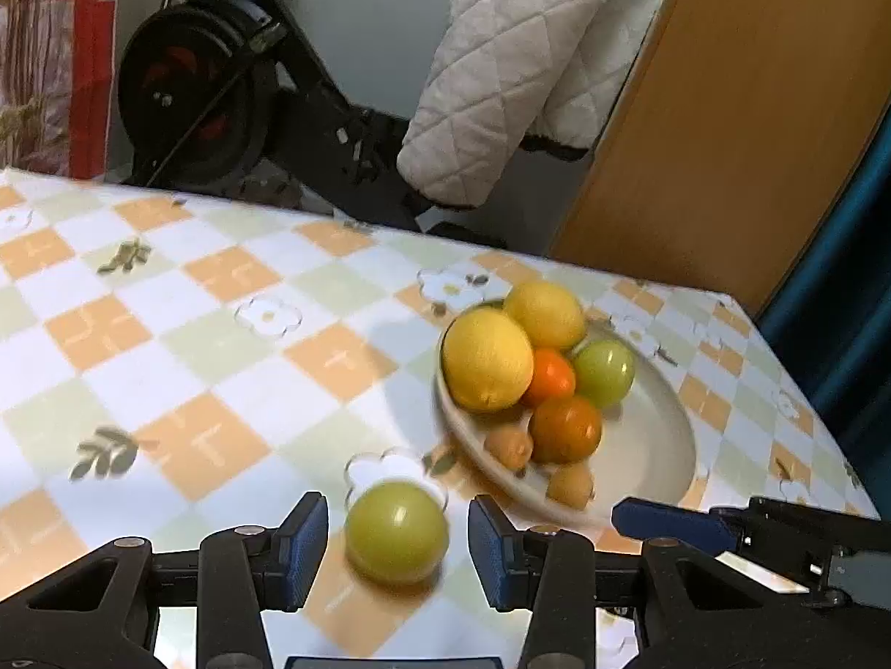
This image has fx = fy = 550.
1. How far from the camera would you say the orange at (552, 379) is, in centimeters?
Approx. 33.8 cm.
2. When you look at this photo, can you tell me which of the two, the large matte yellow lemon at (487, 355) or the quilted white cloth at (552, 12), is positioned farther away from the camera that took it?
The quilted white cloth.
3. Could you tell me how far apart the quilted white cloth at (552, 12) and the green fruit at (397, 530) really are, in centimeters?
Approx. 72.7 cm.
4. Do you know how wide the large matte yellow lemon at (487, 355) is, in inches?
Approx. 2.1 in.
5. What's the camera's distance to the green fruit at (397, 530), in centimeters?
Approx. 22.8 cm.
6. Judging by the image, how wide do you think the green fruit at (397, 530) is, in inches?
Approx. 1.8 in.
